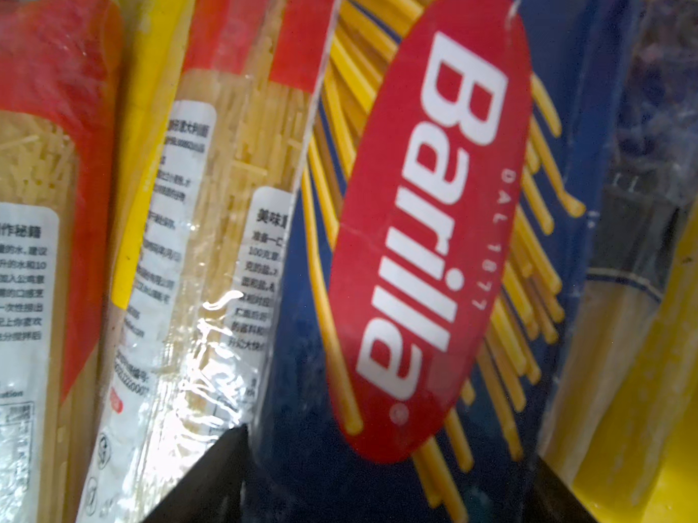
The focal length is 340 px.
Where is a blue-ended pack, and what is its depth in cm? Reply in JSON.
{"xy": [447, 210], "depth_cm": 6.4}
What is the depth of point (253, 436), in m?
0.074
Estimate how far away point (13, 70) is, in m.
0.115
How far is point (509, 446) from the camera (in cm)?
6.7
